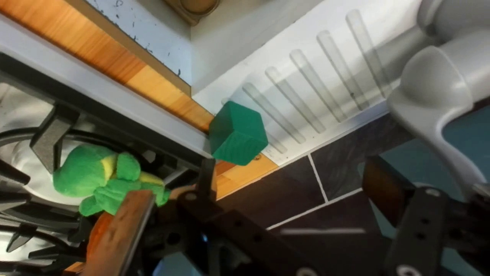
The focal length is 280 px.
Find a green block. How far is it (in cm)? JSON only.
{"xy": [238, 134], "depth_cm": 17.4}
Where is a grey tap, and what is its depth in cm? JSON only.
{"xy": [430, 73], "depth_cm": 12.6}
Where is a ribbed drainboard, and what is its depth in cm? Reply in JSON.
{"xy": [312, 87], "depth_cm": 19.0}
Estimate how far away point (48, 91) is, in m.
0.140
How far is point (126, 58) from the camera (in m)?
0.157
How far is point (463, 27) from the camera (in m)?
0.136
